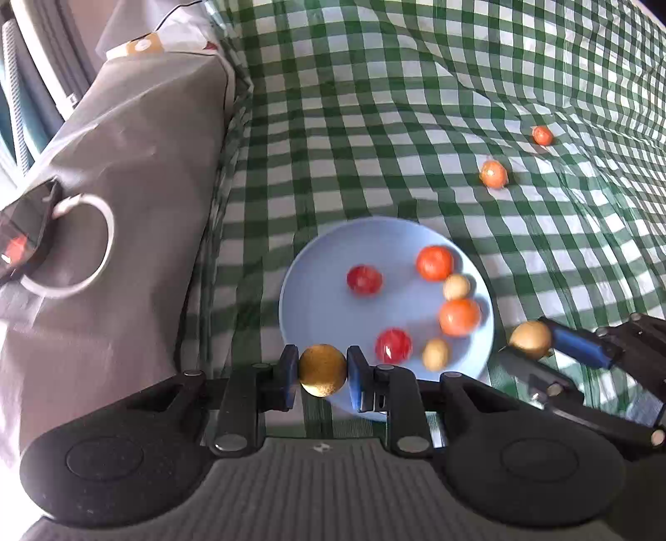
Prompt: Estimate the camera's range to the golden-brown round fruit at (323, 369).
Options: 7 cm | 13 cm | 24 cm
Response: 13 cm

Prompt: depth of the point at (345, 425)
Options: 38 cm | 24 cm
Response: 24 cm

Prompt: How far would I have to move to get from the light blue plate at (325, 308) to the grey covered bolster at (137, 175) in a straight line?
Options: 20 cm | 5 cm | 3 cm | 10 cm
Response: 20 cm

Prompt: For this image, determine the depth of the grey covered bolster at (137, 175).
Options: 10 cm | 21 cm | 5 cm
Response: 21 cm

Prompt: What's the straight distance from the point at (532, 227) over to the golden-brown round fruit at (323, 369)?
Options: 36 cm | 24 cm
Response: 36 cm

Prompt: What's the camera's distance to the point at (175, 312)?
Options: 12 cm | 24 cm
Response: 24 cm

